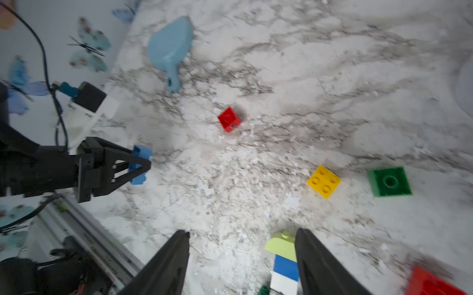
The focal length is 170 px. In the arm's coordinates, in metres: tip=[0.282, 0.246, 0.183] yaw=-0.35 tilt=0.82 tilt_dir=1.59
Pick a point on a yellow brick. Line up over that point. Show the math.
Yellow brick: at (324, 181)
Spot straight below the gripper: (279, 214)
Gap right in the image ~ 0.064 m
Gap up in the image ~ 0.043 m
Image right, in the arm's axes = (cos(yaw), sin(yaw)) = (cos(-0.35), sin(-0.35)) = (0.939, -0.343)
Image up, in the arm's axes = (-sin(yaw), cos(yaw)) = (0.343, 0.939)
Move = gap right * image right + gap up * image up = 0.064 * (0.939, -0.343) + 0.043 * (0.343, 0.939) = (0.075, 0.018) m
Goal = tip + move = (0.282, 0.246) + (0.075, 0.018) = (0.357, 0.264) m
Length of the move = sqrt(0.075**2 + 0.018**2) = 0.077 m
Lined up before moving (within 0.02 m)? 0.077 >= 0.02, so no
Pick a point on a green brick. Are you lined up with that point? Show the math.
Green brick: at (388, 180)
Spot straight below the gripper: (279, 214)
Gap right in the image ~ 0.135 m
Gap up in the image ~ 0.043 m
Image right, in the arm's axes = (cos(yaw), sin(yaw)) = (cos(-0.35), sin(-0.35)) = (0.939, -0.343)
Image up, in the arm's axes = (-sin(yaw), cos(yaw)) = (0.343, 0.939)
Move = gap right * image right + gap up * image up = 0.135 * (0.939, -0.343) + 0.043 * (0.343, 0.939) = (0.142, -0.006) m
Goal = tip + move = (0.282, 0.246) + (0.142, -0.006) = (0.424, 0.240) m
Length of the move = sqrt(0.142**2 + (-0.006)**2) = 0.142 m
Lined up (within 0.02 m)? 0.142 >= 0.02, so no
